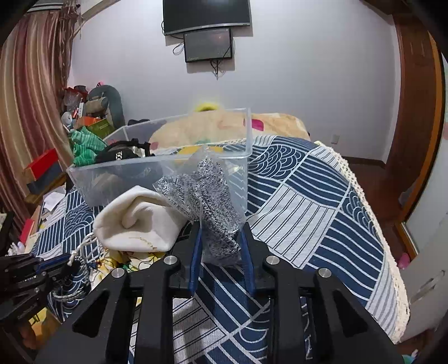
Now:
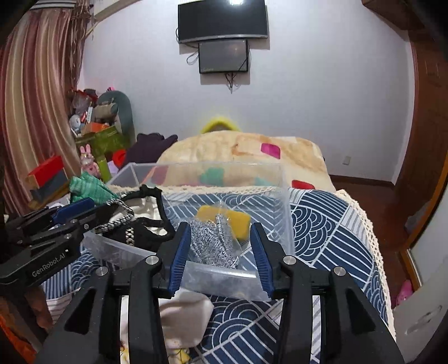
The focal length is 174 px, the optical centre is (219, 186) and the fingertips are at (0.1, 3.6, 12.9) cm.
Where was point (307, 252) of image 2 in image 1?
[277, 173]
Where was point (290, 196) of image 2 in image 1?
[263, 140]
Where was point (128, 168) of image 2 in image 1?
[121, 130]
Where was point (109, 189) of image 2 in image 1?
[104, 141]
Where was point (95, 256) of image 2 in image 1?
[88, 201]
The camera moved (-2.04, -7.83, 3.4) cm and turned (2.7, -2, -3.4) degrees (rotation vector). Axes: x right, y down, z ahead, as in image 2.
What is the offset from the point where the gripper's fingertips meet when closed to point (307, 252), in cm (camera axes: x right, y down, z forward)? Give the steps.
In image 1: (277, 173)
Lens distortion: too large to triangulate
Depth by eye ~ 17.4 cm
Right of the camera ~ 10.3 cm
Down from the camera ~ 7.7 cm
Offset = (right, down, depth) - fingertips = (10.3, 7.7, 17.4) - (0.1, 3.6, 12.9) = (10.2, 4.1, 4.5) cm
Is that point where the fingertips would close? no
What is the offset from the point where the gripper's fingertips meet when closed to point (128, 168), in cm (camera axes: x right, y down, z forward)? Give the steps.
In image 1: (121, 130)
Lens distortion: too large to triangulate
Depth by eye ~ 27.5 cm
Right of the camera ~ -15.9 cm
Down from the camera ~ -3.0 cm
Offset = (right, down, depth) - fingertips = (-15.9, -3.0, 27.5) - (0.1, 3.6, 12.9) = (-16.0, -6.6, 14.6) cm
Is that point where the fingertips would close? no
